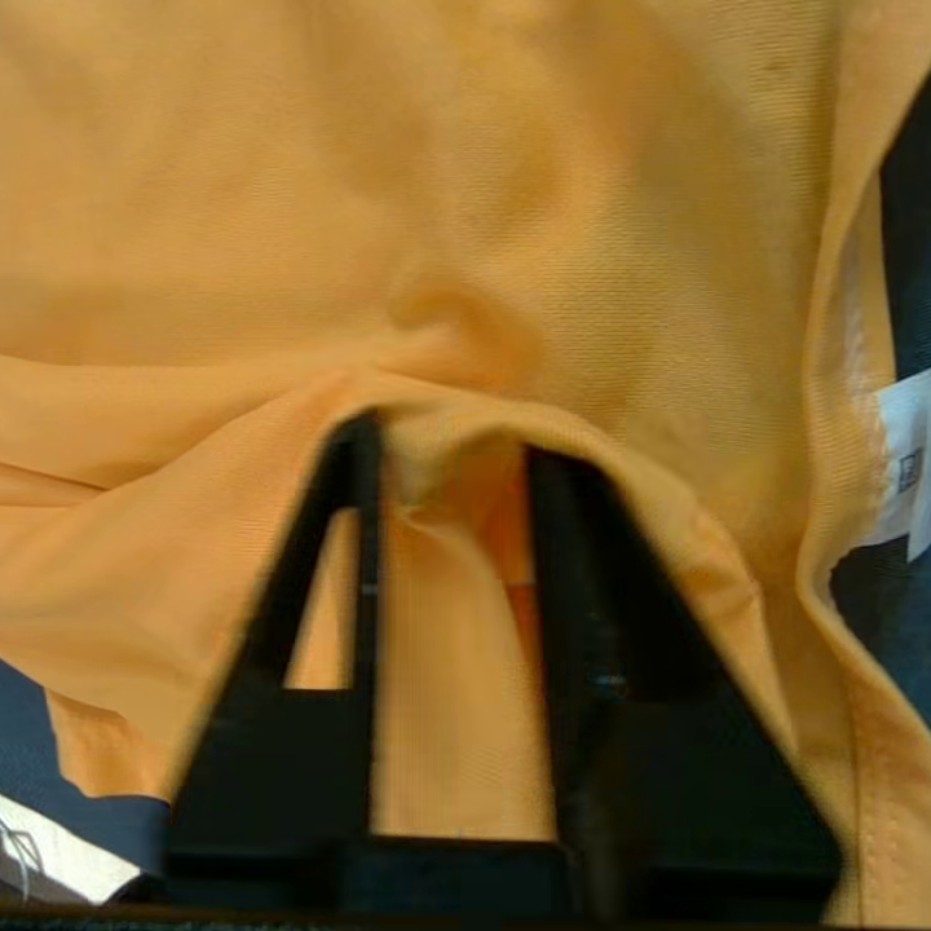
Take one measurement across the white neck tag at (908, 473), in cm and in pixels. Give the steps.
Real size ≈ 2.4 cm
Endpoints: (898, 539), (926, 369)
Size in the image = sqrt((926 - 898)^2 + (539 - 369)^2) = 172 px
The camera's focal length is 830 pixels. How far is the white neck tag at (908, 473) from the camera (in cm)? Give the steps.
Depth = focal length * real size / size in the image = 830 * 2.4 / 172 = 11.6 cm
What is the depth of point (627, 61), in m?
0.111
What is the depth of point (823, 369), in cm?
11.1
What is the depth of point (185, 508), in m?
0.156
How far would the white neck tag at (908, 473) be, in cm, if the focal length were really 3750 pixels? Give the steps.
Depth = focal length * real size / size in the image = 3750 * 2.4 / 172 = 52.3 cm
